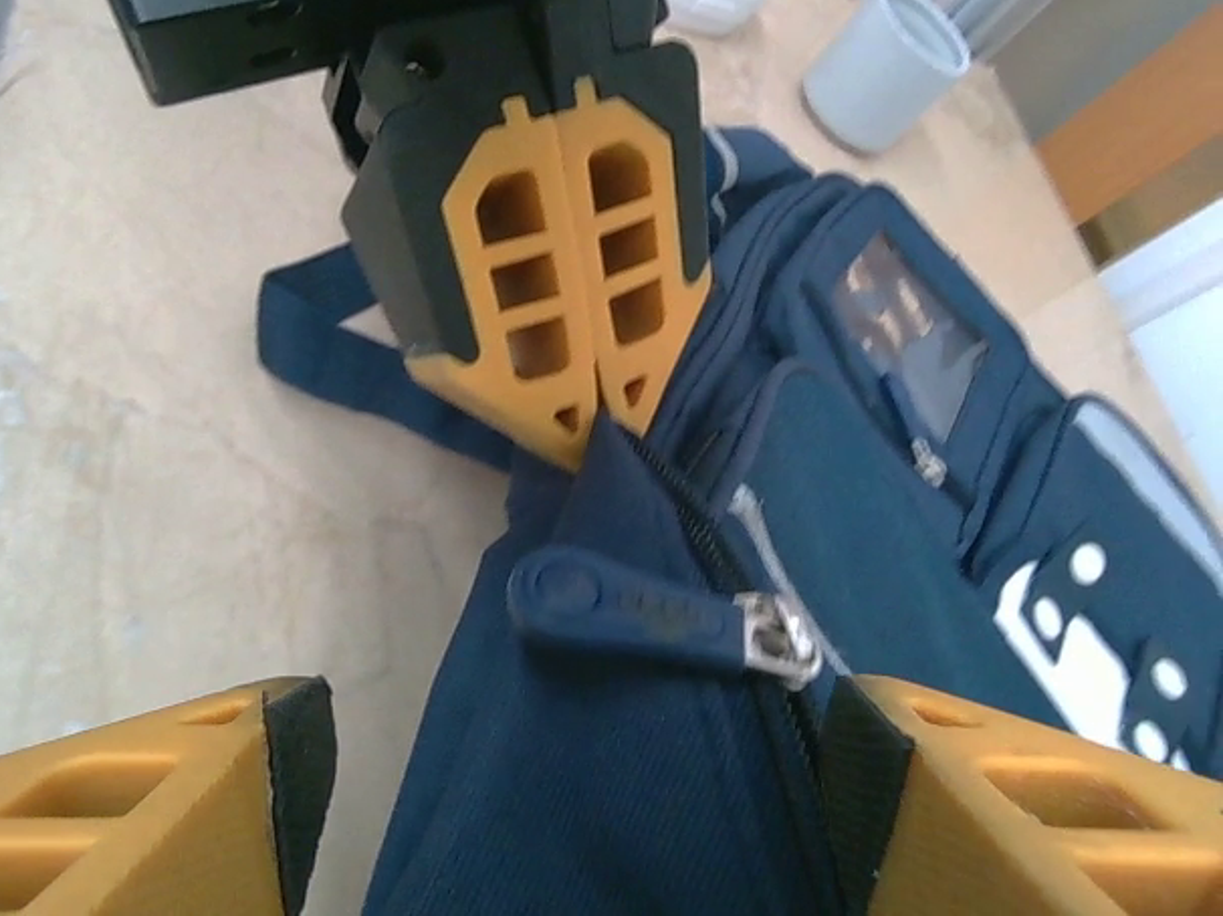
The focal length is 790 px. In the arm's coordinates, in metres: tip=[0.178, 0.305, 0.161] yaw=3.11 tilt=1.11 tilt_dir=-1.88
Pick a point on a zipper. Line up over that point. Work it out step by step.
Zipper: at (727, 578)
Going straight down, the gripper lands at: (578, 733)
Error right in the picture ≈ 0.018 m
Error up in the picture ≈ 0.021 m
Picture right, in the arm's axes = (cos(yaw), sin(yaw)) = (cos(3.11), sin(3.11)) = (-1.000, 0.032)
Picture up, in the arm's axes = (-sin(yaw), cos(yaw)) = (-0.032, -1.000)
Move = error right × picture right + error up × picture up = 0.018 × (-1.000, 0.032) + 0.021 × (-0.032, -1.000) = (-0.019, -0.020) m
Goal = tip + move = (0.178, 0.305) + (-0.019, -0.020) = (0.159, 0.285) m
Length of the move = √((-0.019)² + (-0.020)²) = 0.028 m
Lined up before the move (within 0.02 m)? 0.028 ≥ 0.02, so no
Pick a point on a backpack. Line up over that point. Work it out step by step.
Backpack: at (862, 483)
Going straight down, the gripper lands at: (578, 733)
Error right in the picture ≈ 0.110 m
Error up in the picture ≈ 0.085 m
Picture right, in the arm's axes = (cos(yaw), sin(yaw)) = (cos(3.11), sin(3.11)) = (-1.000, 0.032)
Picture up, in the arm's axes = (-sin(yaw), cos(yaw)) = (-0.032, -1.000)
Move = error right × picture right + error up × picture up = 0.110 × (-1.000, 0.032) + 0.085 × (-0.032, -1.000) = (-0.113, -0.081) m
Goal = tip + move = (0.178, 0.305) + (-0.113, -0.081) = (0.065, 0.224) m
Length of the move = √((-0.113)² + (-0.081)²) = 0.139 m
Lined up before the move (within 0.02 m)? 0.139 ≥ 0.02, so no
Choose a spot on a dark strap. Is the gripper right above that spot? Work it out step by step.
Dark strap: at (331, 362)
Going straight down, the gripper lands at: (578, 733)
Error right in the picture ≈ -0.022 m
Error up in the picture ≈ 0.133 m
Picture right, in the arm's axes = (cos(yaw), sin(yaw)) = (cos(3.11), sin(3.11)) = (-1.000, 0.032)
Picture up, in the arm's axes = (-sin(yaw), cos(yaw)) = (-0.032, -1.000)
Move = error right × picture right + error up × picture up = -0.022 × (-1.000, 0.032) + 0.133 × (-0.032, -1.000) = (0.018, -0.134) m
Goal = tip + move = (0.178, 0.305) + (0.018, -0.134) = (0.196, 0.171) m
Length of the move = √(0.018² + (-0.134)²) = 0.135 m
Lined up (within 0.02 m)? 0.135 ≥ 0.02, so no
